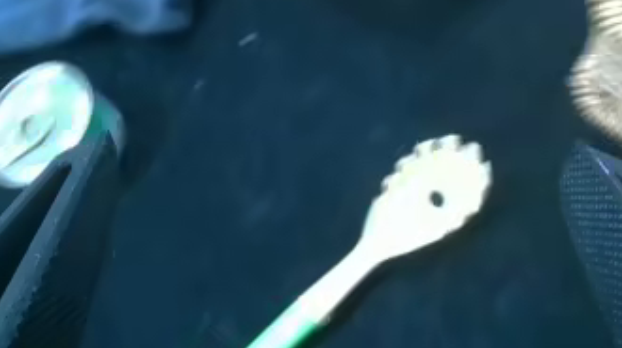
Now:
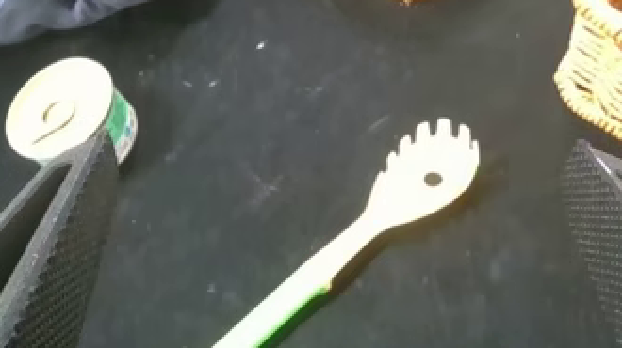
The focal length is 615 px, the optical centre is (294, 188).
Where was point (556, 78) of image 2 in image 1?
[569, 82]
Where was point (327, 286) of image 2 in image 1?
[325, 319]
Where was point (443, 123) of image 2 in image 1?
[449, 139]
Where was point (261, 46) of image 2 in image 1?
[248, 39]
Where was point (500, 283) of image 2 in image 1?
[508, 317]
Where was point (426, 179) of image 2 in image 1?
[430, 199]
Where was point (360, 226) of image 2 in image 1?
[358, 255]
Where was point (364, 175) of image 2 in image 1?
[363, 193]
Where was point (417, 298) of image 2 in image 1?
[420, 331]
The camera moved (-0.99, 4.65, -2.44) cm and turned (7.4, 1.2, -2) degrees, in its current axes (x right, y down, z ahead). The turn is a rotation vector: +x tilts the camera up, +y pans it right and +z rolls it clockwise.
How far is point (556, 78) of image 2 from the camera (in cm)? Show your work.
In image 1: (569, 82)
Lens distortion: small
Without the rotation = (569, 82) rotated by (-7.4, -1.2, 2) degrees = (552, 172)
Disparity in y = 172 − 78 = 94 px
Pixels from centre = 172 − 188 = -16 px
Depth = (focal length × move down − pixels from centre × move ahead) / disparity = (615 × 4.65 − (-16) × (-2.44)) / 94 = (2859.75 − 39.04) / 94 = 2820.71 / 94 = 30.0 cm
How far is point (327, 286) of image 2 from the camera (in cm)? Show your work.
In image 1: (325, 319)
Lens distortion: small
Without the rotation = (325, 319) rotated by (-7.4, -1.2, 2) degrees = (307, 406)
Disparity in y = 406 − 286 = 120 px
Pixels from centre = 406 − 188 = 218 px
Depth = (focal length × move down − pixels from centre × move ahead) / disparity = (615 × 4.65 − 218 × (-2.44)) / 120 = (2859.75 − (-531.92)) / 120 = 3391.67 / 120 = 28.3 cm
